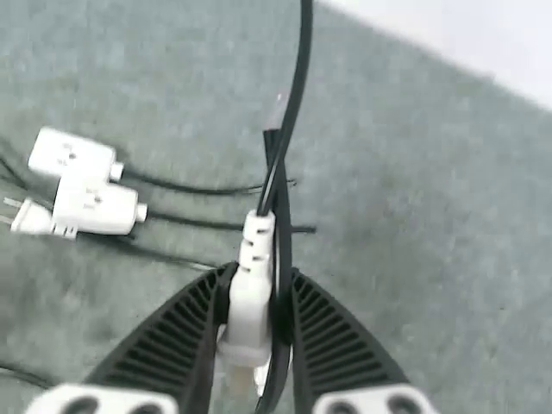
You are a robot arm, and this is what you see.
Give the depth of the spot at pixel <40, 152> relative to the camera. Tell me briefly. About 256 mm.
Tell me if the spot at pixel <228, 140> is beyond 730 mm from the camera. (Y/N) N
Depth estimate for the held plug seen at <248, 306>, please. Answer in a sentence. The depth is 111 mm.
Tell me by how much the spot at pixel <527, 122> is farther from the camera than the spot at pixel <59, 288>. Answer in a sentence. The gap is 120 mm.
What distance is the spot at pixel <62, 232> from the camera at? Answer in a sentence. I'd say 258 mm.
Let me know the depth of the spot at pixel <62, 363>. Tell me briefly. Looks like 253 mm.
